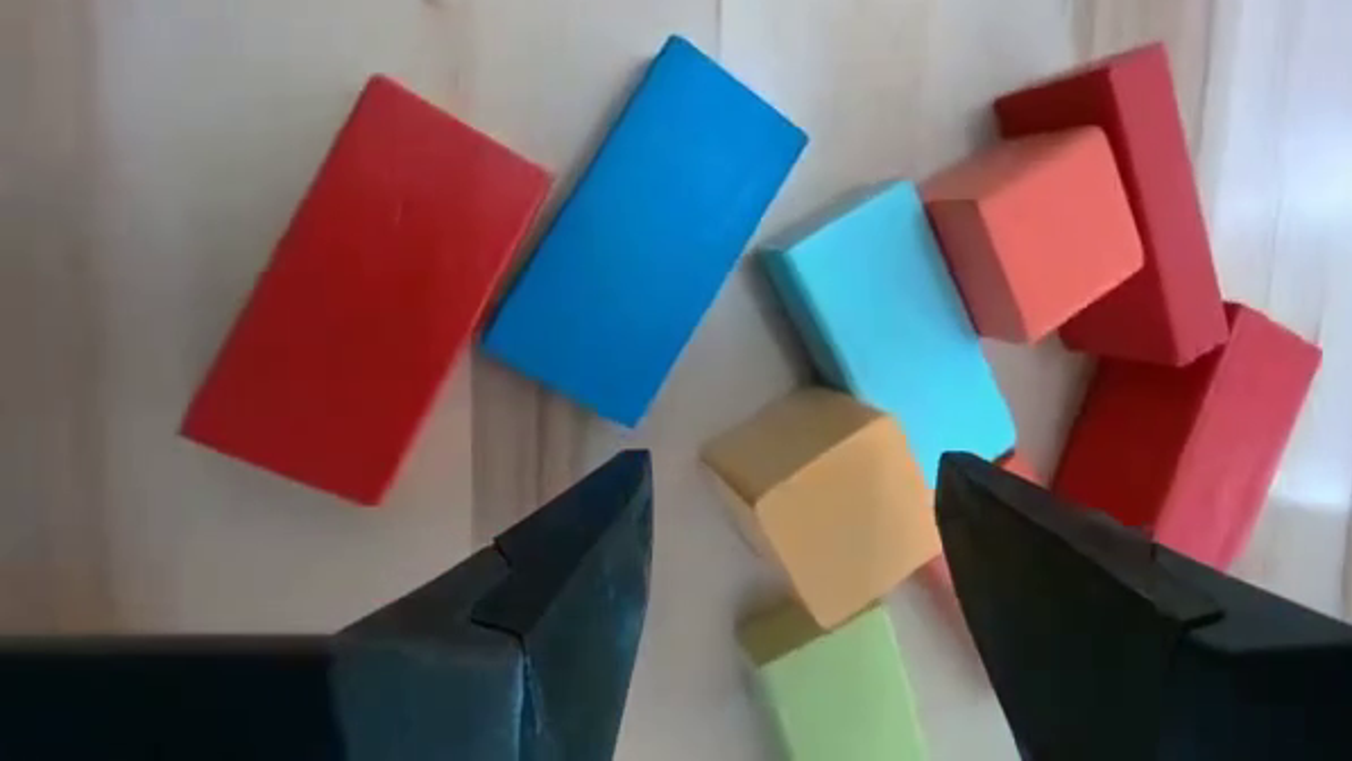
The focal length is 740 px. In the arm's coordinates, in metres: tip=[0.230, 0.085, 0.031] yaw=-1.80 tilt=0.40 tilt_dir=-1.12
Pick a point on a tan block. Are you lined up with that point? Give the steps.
Tan block: pixel (818, 469)
Spot straight below the gripper: (775, 461)
Gap right in the image: about 0.005 m
Gap up in the image: about -0.001 m
Image right, in the arm's axes = (cos(yaw), sin(yaw)) = (cos(-1.80), sin(-1.80)) = (-0.227, -0.974)
Image up, in the arm's axes = (-sin(yaw), cos(yaw)) = (0.974, -0.227)
Move = gap right * image right + gap up * image up = 0.005 * (-0.227, -0.974) + (-0.001) * (0.974, -0.227) = (-0.002, -0.005) m
Target = tip + move = (0.230, 0.085) + (-0.002, -0.005) = (0.228, 0.080) m
Length of the move = sqrt((-0.002)^2 + (-0.005)^2) = 0.005 m
Lined up (within 0.02 m)? 0.005 < 0.02, so yes
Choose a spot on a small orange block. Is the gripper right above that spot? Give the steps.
Small orange block: pixel (1029, 209)
Spot straight below the gripper: (775, 461)
Gap right in the image: about 0.045 m
Gap up in the image: about 0.042 m
Image right, in the arm's axes = (cos(yaw), sin(yaw)) = (cos(-1.80), sin(-1.80)) = (-0.227, -0.974)
Image up, in the arm's axes = (-sin(yaw), cos(yaw)) = (0.974, -0.227)
Move = gap right * image right + gap up * image up = 0.045 * (-0.227, -0.974) + 0.042 * (0.974, -0.227) = (0.031, -0.053) m
Target = tip + move = (0.230, 0.085) + (0.031, -0.053) = (0.261, 0.032) m
Length of the move = sqrt(0.031^2 + (-0.053)^2) = 0.061 m
Lined up (within 0.02 m)? 0.061 >= 0.02, so no
